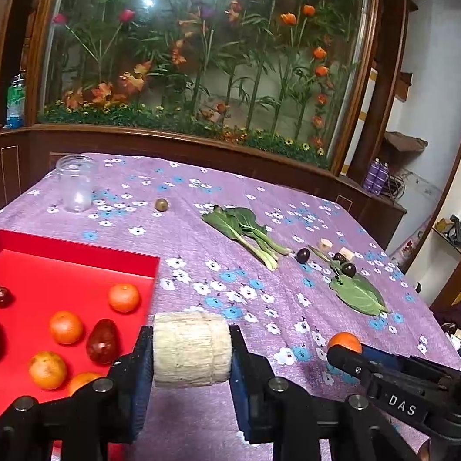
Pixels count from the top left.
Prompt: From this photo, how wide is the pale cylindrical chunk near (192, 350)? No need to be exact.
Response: 0.03 meters

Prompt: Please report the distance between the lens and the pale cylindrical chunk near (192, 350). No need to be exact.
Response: 0.10 meters

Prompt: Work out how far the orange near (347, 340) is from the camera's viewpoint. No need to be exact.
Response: 0.20 meters

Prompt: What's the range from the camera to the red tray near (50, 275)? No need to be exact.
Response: 0.30 meters

